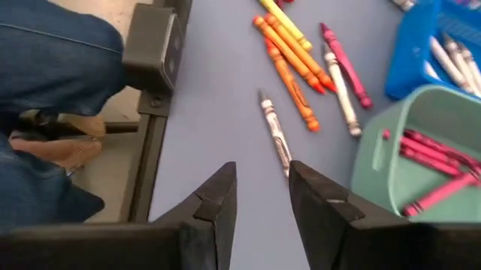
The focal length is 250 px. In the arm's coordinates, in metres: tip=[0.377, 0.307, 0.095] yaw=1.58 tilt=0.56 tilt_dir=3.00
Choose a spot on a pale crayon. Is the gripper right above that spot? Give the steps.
Pale crayon: pixel (276, 135)
Going straight down, the gripper lands at: (241, 178)
Error right in the image ≈ 0.027 m
Error up in the image ≈ 0.035 m
Image right, in the arm's axes = (cos(yaw), sin(yaw)) = (cos(1.58), sin(1.58)) = (-0.009, 1.000)
Image up, in the arm's axes = (-sin(yaw), cos(yaw)) = (-1.000, -0.009)
Move = error right · image right + error up · image up = 0.027 · (-0.009, 1.000) + 0.035 · (-1.000, -0.009) = (-0.035, 0.027) m
Target = tip + move = (0.377, 0.307) + (-0.035, 0.027) = (0.342, 0.334) m
Length of the move = √((-0.035)² + 0.027²) = 0.044 m
Lined up (within 0.02 m)? 0.044 ≥ 0.02, so no
